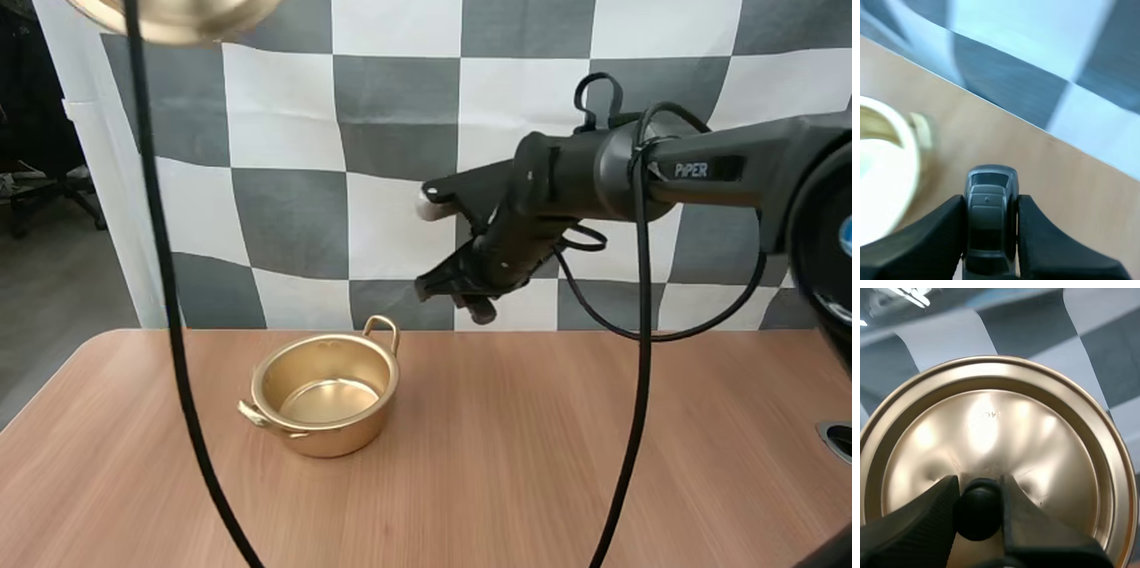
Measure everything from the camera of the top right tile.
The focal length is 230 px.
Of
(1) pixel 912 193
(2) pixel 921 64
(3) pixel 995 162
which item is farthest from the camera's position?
(2) pixel 921 64

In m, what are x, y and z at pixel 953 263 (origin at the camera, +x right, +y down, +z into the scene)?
(-0.019, 0.052, 0.096)

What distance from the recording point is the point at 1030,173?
0.937 feet

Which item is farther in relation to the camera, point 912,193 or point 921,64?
point 921,64

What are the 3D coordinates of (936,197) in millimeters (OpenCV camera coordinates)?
(-74, 69, 273)

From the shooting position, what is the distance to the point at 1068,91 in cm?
26.1

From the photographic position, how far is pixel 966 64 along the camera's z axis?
30.3cm

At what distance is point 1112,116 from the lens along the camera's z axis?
9.94 inches

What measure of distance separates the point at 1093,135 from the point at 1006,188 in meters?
0.211

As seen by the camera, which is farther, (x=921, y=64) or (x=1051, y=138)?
(x=921, y=64)

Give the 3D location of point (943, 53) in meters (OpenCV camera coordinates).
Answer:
(-0.075, -0.116, 0.309)

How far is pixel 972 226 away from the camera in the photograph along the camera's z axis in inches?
4.04

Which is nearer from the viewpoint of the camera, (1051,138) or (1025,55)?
(1025,55)

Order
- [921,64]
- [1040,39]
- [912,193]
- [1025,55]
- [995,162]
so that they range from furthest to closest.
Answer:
[921,64]
[995,162]
[1025,55]
[1040,39]
[912,193]

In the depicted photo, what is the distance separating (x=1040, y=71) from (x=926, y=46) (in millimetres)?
164

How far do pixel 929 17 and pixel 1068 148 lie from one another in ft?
0.784

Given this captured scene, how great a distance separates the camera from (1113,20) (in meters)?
0.173

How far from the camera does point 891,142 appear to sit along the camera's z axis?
0.288 meters

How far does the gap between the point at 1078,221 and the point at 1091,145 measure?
0.098 metres

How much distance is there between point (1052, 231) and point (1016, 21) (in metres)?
0.218

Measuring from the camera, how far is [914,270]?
0.062 meters

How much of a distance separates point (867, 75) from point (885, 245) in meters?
0.335

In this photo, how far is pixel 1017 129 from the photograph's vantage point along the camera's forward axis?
1.013 feet
